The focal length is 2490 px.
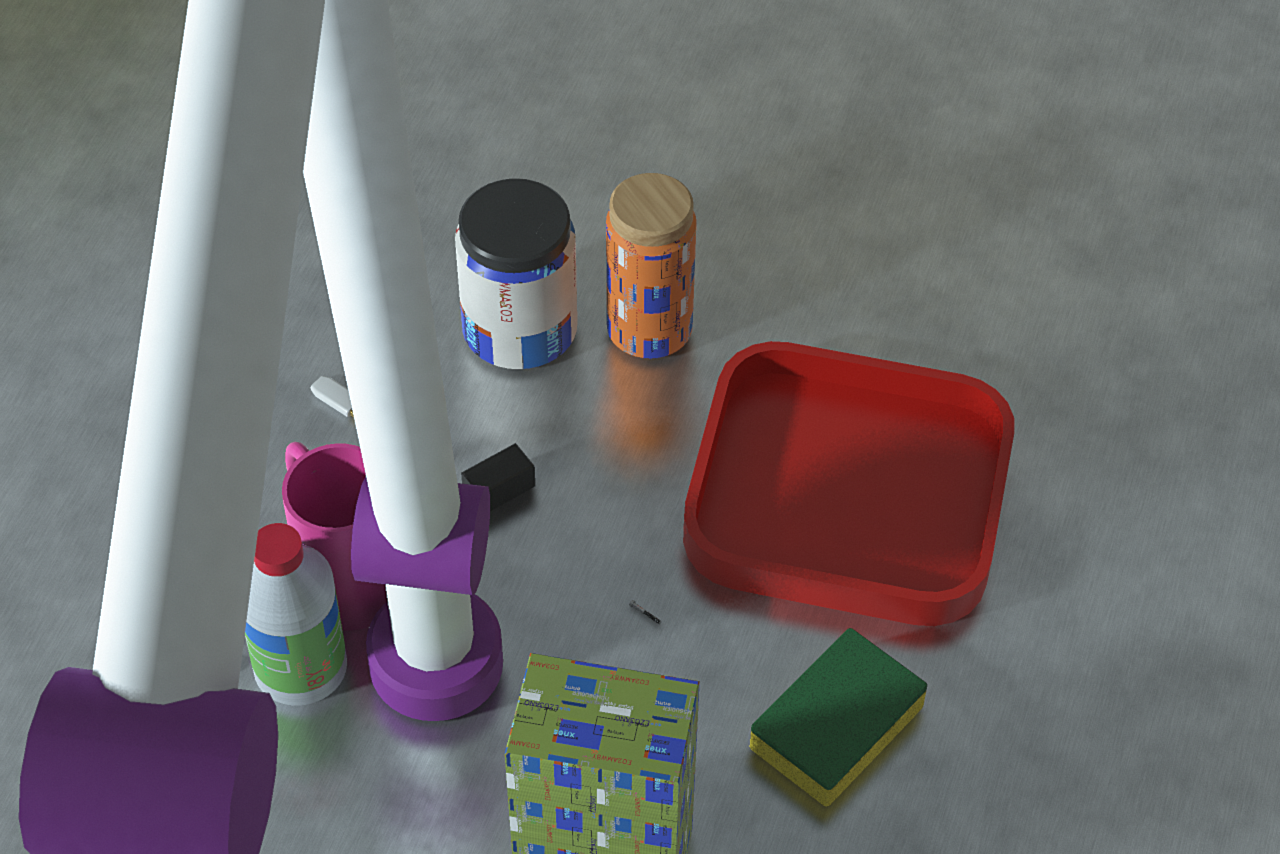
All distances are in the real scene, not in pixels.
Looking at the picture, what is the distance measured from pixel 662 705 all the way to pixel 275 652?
11.08 inches

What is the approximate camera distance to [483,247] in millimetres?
1651

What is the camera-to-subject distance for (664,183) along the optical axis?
1.66 meters

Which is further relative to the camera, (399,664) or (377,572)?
(399,664)

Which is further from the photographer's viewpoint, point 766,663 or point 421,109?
point 421,109

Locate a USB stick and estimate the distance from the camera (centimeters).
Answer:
[333,395], 171.6 centimeters

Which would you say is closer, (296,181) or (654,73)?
(296,181)

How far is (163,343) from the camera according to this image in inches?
34.02

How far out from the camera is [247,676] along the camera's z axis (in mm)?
1591

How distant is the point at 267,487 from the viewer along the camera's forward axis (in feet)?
5.51

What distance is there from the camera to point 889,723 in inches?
60.68

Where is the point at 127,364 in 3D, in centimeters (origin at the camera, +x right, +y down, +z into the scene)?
(-35.9, -4.4, 174.1)

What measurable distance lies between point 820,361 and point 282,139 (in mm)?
864

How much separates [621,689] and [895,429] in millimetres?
402

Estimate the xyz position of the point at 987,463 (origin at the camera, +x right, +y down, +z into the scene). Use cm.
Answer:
(23.6, 2.5, 169.1)

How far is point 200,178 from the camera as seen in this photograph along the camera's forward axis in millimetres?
878

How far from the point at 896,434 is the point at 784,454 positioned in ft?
0.26

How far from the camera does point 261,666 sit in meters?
1.55
